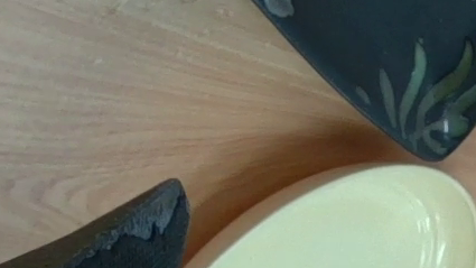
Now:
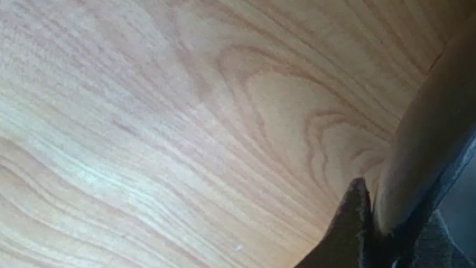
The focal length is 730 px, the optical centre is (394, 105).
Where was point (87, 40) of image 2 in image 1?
out of view
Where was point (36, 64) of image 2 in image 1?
out of view
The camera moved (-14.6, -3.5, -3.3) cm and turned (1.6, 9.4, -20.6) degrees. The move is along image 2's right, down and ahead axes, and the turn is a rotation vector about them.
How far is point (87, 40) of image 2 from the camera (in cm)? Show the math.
In image 1: out of view, so can't triangulate
Depth by eye ~ 15.3 cm
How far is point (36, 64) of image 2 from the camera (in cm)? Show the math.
In image 1: out of view, so can't triangulate
Depth by eye ~ 15.0 cm
